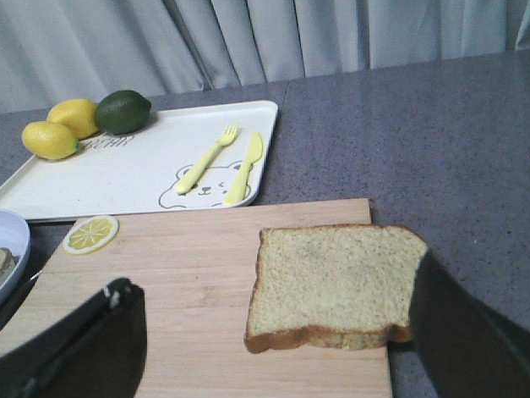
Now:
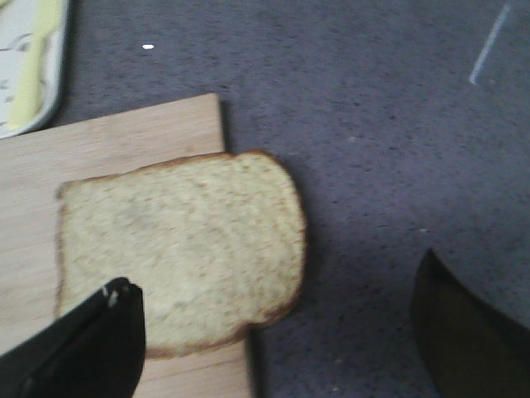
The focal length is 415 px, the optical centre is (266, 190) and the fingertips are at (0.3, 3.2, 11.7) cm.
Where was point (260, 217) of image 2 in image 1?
[403, 264]
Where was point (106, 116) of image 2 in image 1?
[289, 203]
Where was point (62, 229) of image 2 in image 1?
[261, 252]
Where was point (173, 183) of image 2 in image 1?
[338, 237]
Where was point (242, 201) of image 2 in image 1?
[389, 253]
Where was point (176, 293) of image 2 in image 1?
[338, 298]
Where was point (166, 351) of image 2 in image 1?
[328, 329]
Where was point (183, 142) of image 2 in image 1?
[342, 221]
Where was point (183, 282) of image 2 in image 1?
[343, 292]
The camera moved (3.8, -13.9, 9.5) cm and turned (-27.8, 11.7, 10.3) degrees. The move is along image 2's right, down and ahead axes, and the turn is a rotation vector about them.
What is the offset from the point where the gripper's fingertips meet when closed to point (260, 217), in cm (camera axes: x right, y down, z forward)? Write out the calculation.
In image 1: (403, 264)
Lens distortion: small
Corrected for the turn = (403, 264) rotated by (27.8, -11.7, -10.3) degrees = (309, 41)
Shift in y = 41 - 217 = -176 px
Pixels from centre = 41 - 190 = -149 px
Depth = (focal length * move down - pixels from centre * move ahead) / shift = (415 * (-13.9) - (-149) * 9.5) / (-176) = (-5768.5 - (-1415.5)) / (-176) = -4353 / (-176) = 24.7 cm
Right of the camera = (x - centre x) * depth / focal length = (260 - 266) * 24.7 / 415 = -0.4 cm
Down from the camera = (y - centre y) * depth / focal length = (217 - 190) * 24.7 / 415 = 1.6 cm
Offset = (right, down, depth) - fingertips = (-0.4, 1.6, 24.7) - (0.3, 3.2, 11.7) = (-0.7, -1.6, 13.0) cm
Is that point where the fingertips would close? no
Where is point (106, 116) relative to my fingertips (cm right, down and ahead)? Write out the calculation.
In image 1: (289, 203)
Lens distortion: small
Corrected for the turn = (289, 203) rotated by (27.8, -11.7, -10.3) degrees = (182, -10)
Shift in y = -10 - 116 = -126 px
Pixels from centre = -10 - 190 = -200 px
Depth = (focal length * move down - pixels from centre * move ahead) / shift = (415 * (-13.9) - (-200) * 9.5) / (-126) = (-5768.5 - (-1900)) / (-126) = -3868.5 / (-126) = 30.7 cm
Right of the camera: about -11.7 cm
Down from the camera: about -5.4 cm
Offset = (right, down, depth) - fingertips = (-11.7, -5.4, 30.7) - (0.3, 3.2, 11.7) = (-12.0, -8.6, 19.0) cm
Is that point where the fingertips would close? no
